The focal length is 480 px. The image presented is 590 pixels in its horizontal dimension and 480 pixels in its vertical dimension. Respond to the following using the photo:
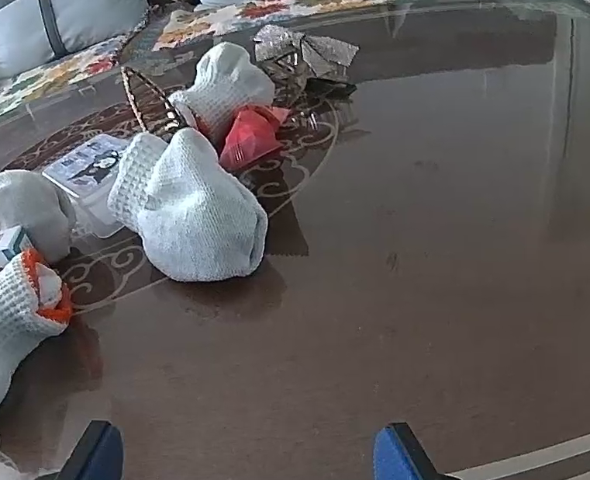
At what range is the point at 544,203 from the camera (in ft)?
0.76

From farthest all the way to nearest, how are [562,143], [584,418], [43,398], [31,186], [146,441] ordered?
[562,143]
[31,186]
[43,398]
[146,441]
[584,418]

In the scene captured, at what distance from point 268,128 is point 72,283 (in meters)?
0.14

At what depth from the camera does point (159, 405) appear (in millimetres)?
178

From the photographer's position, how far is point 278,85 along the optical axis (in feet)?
1.18

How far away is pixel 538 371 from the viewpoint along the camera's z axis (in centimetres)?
15.9

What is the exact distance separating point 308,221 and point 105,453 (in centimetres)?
17.4

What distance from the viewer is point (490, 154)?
0.903 ft

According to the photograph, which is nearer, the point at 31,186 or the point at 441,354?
the point at 441,354

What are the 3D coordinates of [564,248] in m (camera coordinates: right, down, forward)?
(0.131, 0.000, 0.205)

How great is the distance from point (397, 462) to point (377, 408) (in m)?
0.07

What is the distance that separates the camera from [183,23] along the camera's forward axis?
111.4 cm

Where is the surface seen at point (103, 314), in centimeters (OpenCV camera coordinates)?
(-9.7, 3.6, 22.7)

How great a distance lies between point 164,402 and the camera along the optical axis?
179mm

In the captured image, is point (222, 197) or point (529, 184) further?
point (529, 184)

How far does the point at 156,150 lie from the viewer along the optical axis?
242 millimetres

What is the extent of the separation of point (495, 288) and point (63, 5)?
1437 mm

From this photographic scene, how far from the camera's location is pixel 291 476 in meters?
0.15

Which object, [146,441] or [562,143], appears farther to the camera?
[562,143]

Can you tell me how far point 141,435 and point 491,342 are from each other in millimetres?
143

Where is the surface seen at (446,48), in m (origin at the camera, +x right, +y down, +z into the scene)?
(0.154, -0.194, 0.437)

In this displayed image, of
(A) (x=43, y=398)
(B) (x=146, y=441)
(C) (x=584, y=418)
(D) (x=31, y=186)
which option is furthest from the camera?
(D) (x=31, y=186)

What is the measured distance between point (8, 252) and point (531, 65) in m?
0.44
